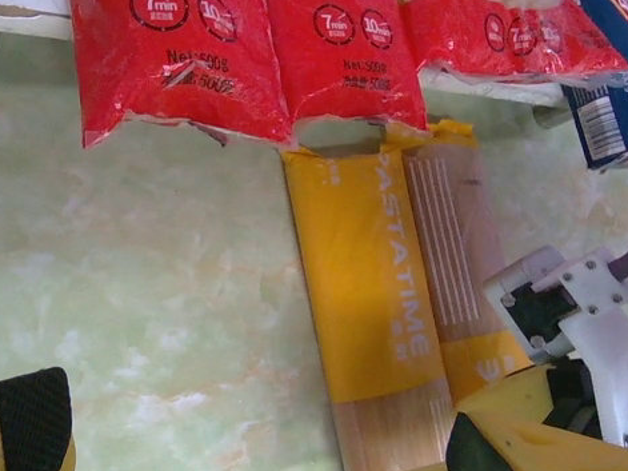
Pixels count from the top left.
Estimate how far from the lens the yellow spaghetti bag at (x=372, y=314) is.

The yellow spaghetti bag at (x=372, y=314) sits about 29.0 cm away.

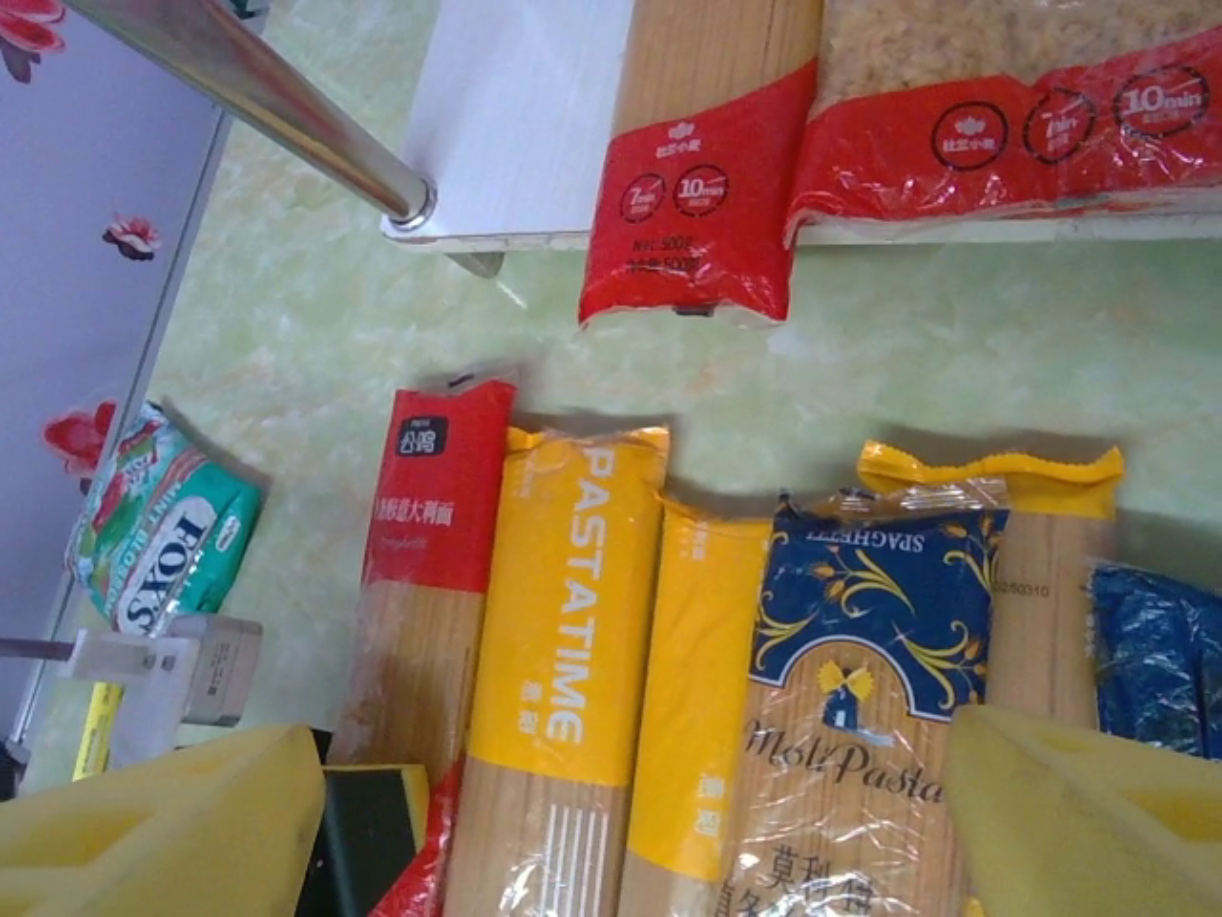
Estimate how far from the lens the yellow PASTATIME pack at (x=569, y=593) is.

The yellow PASTATIME pack at (x=569, y=593) sits about 33.3 cm away.

